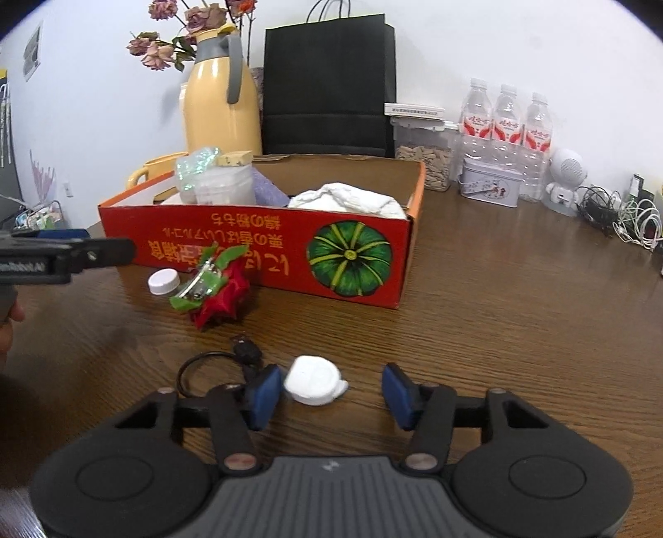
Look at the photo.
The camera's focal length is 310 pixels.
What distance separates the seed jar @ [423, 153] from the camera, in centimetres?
47.1 cm
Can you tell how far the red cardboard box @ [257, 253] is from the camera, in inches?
9.0 in
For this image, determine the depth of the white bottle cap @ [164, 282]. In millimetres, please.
243 mm
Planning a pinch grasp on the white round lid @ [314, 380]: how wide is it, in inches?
1.2 in
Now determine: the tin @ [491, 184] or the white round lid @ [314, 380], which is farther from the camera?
the tin
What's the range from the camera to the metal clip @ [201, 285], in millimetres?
197 mm
